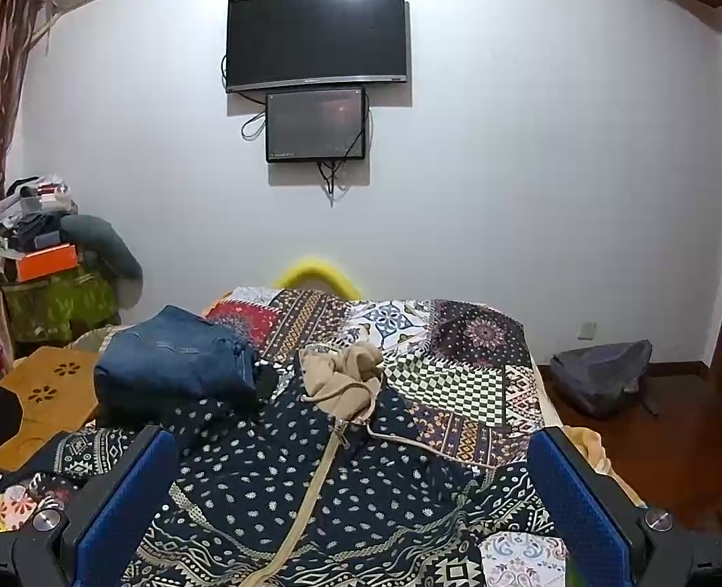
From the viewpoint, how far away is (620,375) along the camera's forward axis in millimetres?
1416

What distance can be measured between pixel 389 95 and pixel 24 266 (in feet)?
5.19

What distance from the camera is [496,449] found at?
0.57 m

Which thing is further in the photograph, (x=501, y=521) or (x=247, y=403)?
(x=247, y=403)

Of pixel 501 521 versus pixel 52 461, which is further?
pixel 52 461

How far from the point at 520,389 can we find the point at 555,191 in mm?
1121

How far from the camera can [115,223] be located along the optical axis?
5.583ft

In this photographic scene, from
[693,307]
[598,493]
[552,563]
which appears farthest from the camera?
[693,307]

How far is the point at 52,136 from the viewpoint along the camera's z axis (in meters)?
1.58

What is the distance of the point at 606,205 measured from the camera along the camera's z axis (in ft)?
5.08

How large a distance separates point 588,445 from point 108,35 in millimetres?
2307

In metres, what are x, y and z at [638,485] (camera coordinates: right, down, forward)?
(0.942, 0.627, 1.052)

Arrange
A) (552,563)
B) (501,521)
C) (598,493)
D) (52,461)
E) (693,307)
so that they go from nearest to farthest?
(598,493)
(552,563)
(501,521)
(52,461)
(693,307)

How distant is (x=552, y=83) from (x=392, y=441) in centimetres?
157.3

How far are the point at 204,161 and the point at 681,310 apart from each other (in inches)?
93.56

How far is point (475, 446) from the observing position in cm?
57.1

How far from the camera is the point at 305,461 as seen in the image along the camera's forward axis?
1.656ft

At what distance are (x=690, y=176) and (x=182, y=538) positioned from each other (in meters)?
2.23

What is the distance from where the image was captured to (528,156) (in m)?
1.52

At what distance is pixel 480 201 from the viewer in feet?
5.23

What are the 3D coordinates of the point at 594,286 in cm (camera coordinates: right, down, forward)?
(104.9, -4.4, 165.8)

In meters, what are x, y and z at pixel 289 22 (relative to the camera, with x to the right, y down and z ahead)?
(-0.270, -1.064, 1.355)

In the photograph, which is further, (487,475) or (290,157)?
(290,157)
